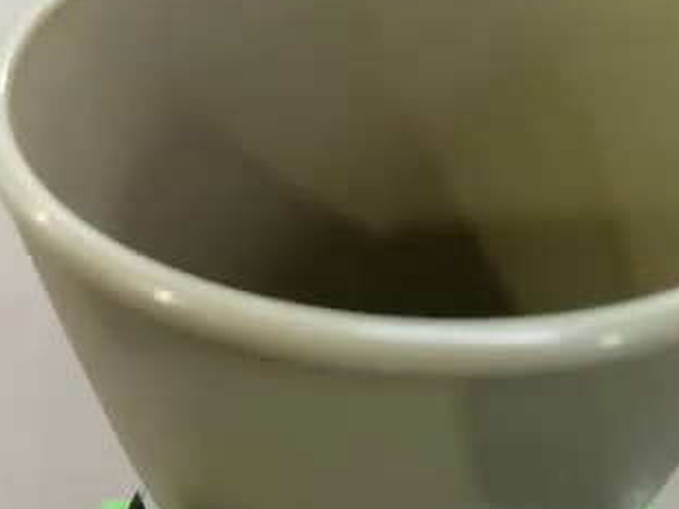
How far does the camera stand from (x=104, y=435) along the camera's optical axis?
0.724ft

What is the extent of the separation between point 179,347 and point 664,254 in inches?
2.84

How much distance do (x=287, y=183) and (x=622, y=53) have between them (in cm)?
5.1

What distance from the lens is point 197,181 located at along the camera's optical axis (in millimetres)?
107

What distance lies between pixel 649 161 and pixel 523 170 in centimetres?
2.0

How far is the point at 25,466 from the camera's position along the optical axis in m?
0.210

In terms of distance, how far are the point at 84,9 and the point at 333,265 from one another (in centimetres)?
6.2

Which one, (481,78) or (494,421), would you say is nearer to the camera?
(494,421)

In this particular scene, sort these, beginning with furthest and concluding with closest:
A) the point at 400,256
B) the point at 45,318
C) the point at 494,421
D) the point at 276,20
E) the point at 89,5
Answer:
the point at 45,318
the point at 400,256
the point at 276,20
the point at 89,5
the point at 494,421

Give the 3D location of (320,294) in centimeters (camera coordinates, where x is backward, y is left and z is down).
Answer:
(-13.2, 0.3, 0.7)

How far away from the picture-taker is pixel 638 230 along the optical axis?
0.342 feet

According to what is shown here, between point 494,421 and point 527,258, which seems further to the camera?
point 527,258

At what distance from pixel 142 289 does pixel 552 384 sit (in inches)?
1.07

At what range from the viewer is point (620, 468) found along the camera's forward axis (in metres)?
0.062

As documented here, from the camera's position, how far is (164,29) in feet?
0.304

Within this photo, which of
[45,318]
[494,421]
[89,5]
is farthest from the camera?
[45,318]

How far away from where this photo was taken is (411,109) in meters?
0.114

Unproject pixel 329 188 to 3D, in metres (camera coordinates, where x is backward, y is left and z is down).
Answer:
(-0.120, 0.002, -0.010)

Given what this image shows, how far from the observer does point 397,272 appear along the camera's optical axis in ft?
0.431

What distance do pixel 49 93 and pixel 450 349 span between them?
52mm

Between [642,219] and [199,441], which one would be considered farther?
[642,219]

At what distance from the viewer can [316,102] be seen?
0.365ft

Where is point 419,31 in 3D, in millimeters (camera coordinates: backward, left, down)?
(-107, -11, -31)
